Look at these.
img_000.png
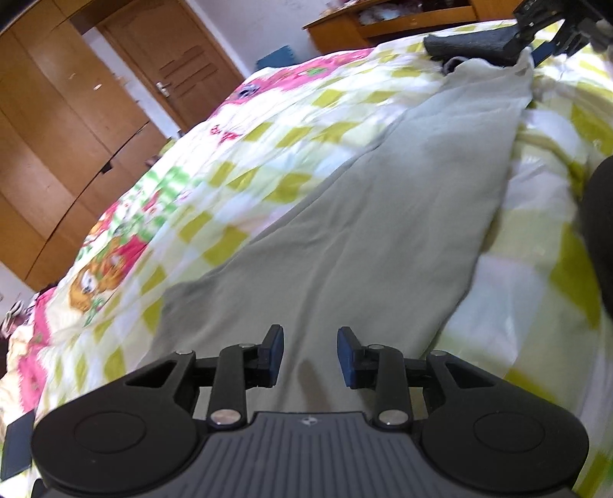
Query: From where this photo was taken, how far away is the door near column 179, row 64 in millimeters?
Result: approx. 2126 mm
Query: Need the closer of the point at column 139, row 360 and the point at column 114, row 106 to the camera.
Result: the point at column 139, row 360
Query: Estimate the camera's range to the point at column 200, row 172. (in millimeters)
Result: approx. 576 mm
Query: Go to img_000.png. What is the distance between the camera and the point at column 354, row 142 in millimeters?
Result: approx. 326 mm
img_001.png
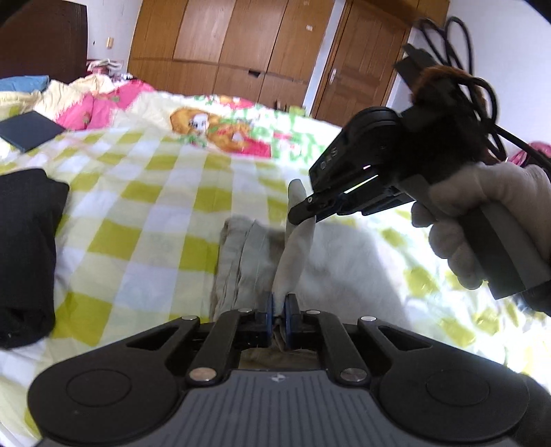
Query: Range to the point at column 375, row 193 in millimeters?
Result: approx. 208 mm
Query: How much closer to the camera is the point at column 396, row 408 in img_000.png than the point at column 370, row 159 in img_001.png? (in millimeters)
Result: 100 mm
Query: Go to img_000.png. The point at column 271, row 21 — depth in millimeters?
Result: approx. 1780 mm
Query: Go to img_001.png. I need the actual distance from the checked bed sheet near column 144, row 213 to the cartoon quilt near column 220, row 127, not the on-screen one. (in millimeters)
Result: approx. 487 mm
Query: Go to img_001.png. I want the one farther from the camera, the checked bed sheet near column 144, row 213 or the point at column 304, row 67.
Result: the point at column 304, row 67
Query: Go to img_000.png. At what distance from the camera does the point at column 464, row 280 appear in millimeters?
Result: approx. 148 mm
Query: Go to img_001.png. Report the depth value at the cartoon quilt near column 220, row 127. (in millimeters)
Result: approx. 690 mm
